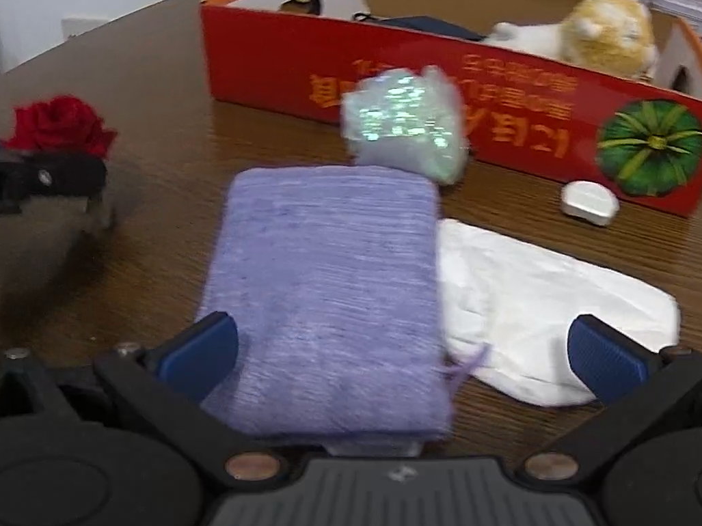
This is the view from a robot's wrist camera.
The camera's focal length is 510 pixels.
If the camera moved only as far as the purple woven pouch seen at x=329, y=291 is away, would it still fall short of the plush toy?
Yes.

If the frame were rotated by two half-turns, where would the plush toy sit relative to the purple woven pouch seen at x=329, y=291, left or right?
Right.

If the camera were focused on the purple woven pouch seen at x=329, y=291, would switching to the plush toy mean focusing farther away?
Yes.

Suppose someone exchanges the positions of the plush toy and the purple woven pouch seen at x=329, y=291; where would the plush toy sit relative to the purple woven pouch seen at x=329, y=291 in the photo, left or right?
Left.

